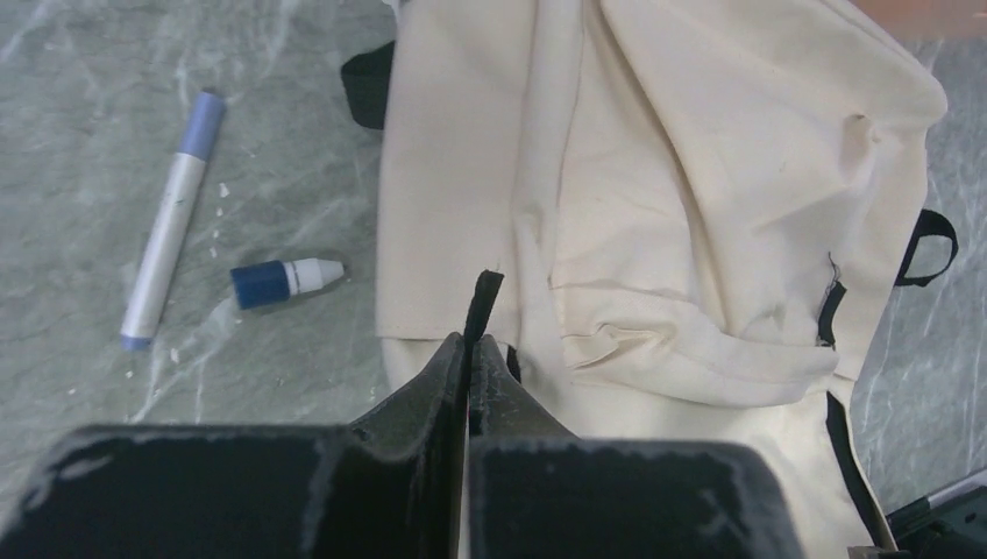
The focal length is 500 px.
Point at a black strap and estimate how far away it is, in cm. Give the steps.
Position in the image: (934, 226)
Opposite edges: (919, 285), (944, 216)
Size in pixels = √((944 - 919)² + (285 - 216)²) = 73 px
Actual size ≈ 6.4 cm
Distance from the camera = focal length × actual size / size in pixels = 500 × 6.4 / 73 = 43.8 cm
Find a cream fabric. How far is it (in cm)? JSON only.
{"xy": [655, 154], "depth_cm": 25.6}
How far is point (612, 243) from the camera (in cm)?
25.0
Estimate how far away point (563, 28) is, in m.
0.234
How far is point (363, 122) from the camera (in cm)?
25.6
